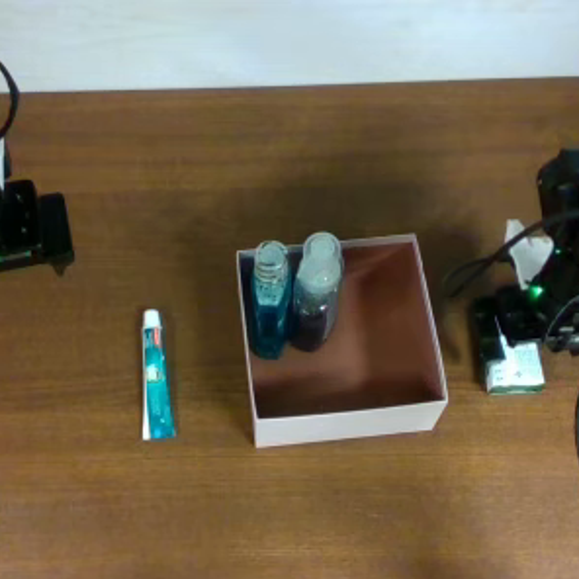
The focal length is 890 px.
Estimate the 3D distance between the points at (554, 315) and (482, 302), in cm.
8.4
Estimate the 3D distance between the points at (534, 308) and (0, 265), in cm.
48.4
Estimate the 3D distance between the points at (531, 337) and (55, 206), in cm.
45.3
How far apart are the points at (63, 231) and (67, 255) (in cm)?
2.3
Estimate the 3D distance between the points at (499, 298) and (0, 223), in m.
0.470
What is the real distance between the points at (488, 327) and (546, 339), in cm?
5.7
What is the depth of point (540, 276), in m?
0.827
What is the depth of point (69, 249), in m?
0.731
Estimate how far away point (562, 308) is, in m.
0.811
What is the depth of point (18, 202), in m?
0.724
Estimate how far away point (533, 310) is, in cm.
84.5
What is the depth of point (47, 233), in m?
0.736
